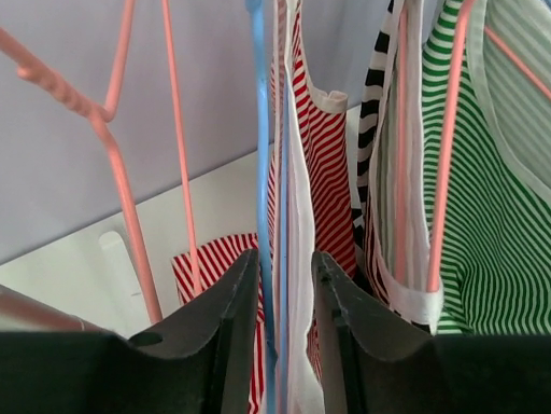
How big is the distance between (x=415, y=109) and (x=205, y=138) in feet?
1.15

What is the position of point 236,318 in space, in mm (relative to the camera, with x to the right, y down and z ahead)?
(-8, 23, 88)

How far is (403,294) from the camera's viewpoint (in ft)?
0.62

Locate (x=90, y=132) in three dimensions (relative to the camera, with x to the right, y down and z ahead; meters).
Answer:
(-0.192, -0.078, 0.444)

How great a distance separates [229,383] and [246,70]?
0.44 meters

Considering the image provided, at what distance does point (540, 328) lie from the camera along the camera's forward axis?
346 millimetres

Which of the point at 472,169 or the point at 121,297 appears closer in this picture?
the point at 472,169

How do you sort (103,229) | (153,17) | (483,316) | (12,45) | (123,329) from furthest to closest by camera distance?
(103,229), (123,329), (483,316), (153,17), (12,45)

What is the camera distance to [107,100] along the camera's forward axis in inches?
16.37

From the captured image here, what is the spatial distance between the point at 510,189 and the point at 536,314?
116 millimetres

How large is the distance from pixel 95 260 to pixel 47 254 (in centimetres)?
6.6

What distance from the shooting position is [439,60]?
31.9 cm

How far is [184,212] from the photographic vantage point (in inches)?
23.18

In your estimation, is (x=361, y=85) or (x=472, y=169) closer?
(x=472, y=169)

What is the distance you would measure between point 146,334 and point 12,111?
0.38 metres

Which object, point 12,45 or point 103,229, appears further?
point 103,229

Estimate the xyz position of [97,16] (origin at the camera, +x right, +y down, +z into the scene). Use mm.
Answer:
(-142, -152, 338)

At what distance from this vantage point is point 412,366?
0.04 meters

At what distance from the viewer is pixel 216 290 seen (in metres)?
0.10

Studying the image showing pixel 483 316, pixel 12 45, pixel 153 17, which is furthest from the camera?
pixel 483 316

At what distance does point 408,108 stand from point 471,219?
0.732ft

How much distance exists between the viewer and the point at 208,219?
58.4 centimetres

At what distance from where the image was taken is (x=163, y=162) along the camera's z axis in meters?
0.55
